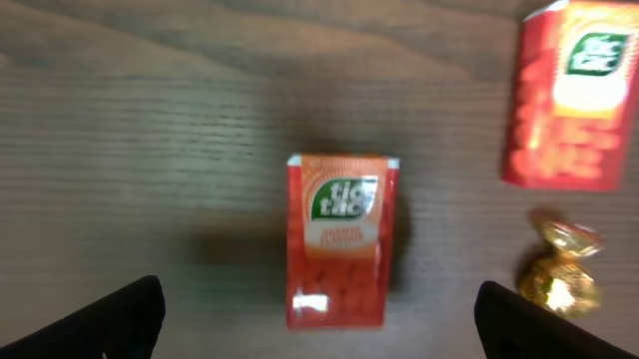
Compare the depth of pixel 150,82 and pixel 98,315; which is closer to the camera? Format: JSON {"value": "pixel 98,315"}
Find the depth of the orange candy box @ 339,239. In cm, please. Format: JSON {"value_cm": 10.7}
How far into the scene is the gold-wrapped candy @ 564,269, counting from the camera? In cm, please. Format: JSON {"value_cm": 12.5}
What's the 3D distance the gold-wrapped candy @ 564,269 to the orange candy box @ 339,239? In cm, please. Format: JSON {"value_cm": 9.2}
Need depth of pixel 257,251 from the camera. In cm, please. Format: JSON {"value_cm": 12.4}
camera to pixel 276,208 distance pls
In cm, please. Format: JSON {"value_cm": 12.2}
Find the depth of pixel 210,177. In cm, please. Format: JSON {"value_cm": 11.8}
